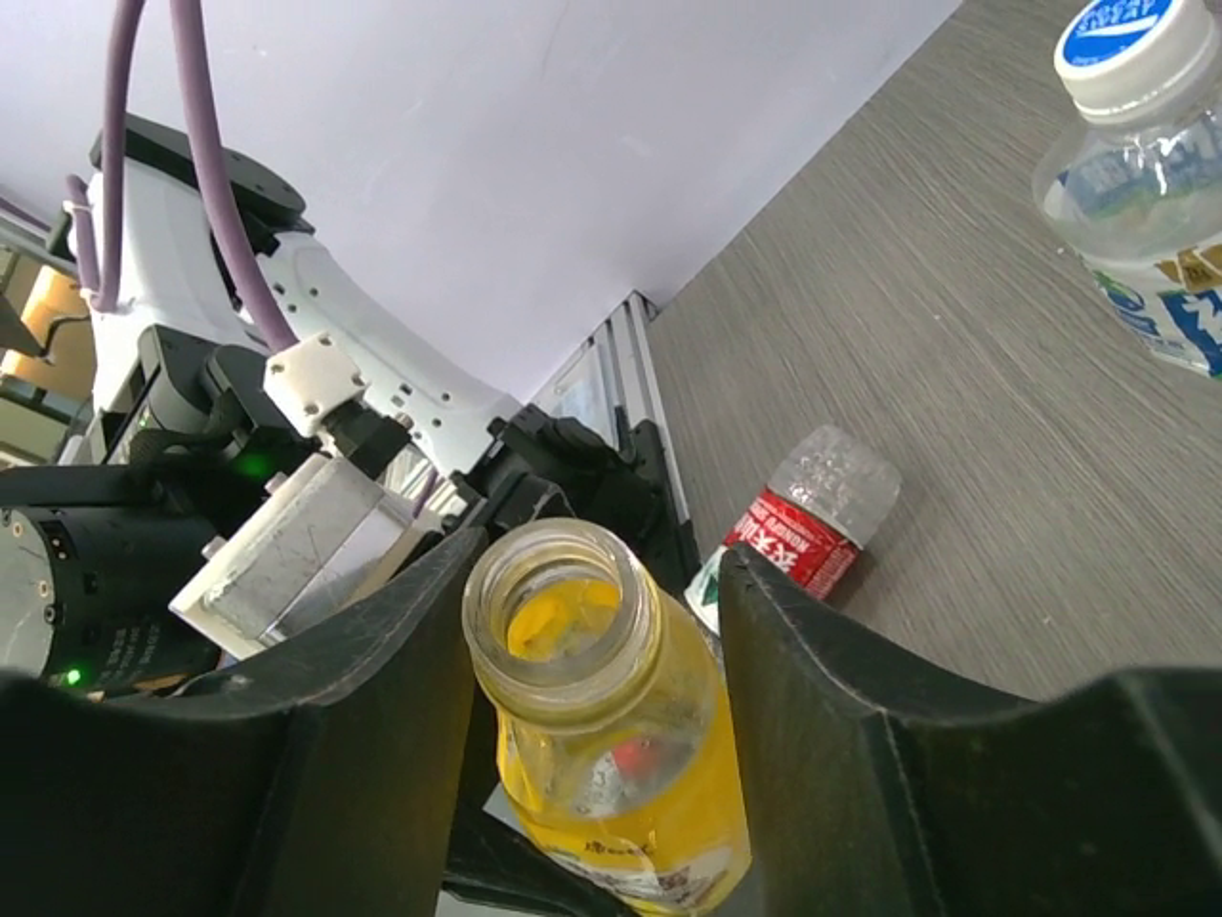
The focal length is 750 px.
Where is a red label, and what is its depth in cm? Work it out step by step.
Location: (804, 545)
Edge pixels: (745, 516), (841, 572)
Size in pixels = √((841 − 745)² + (572 − 516)²) = 111 px
Real size ≈ 5.8 cm
Distance = focal length × real size ÷ size in pixels = 750 × 5.8 ÷ 111 = 39.2 cm
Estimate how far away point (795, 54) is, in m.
0.655
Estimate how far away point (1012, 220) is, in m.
0.442
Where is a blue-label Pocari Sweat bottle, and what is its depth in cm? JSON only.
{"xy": [1131, 180], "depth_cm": 19.6}
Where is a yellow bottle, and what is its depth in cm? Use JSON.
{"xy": [600, 677], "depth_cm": 12.9}
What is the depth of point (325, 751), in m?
0.063
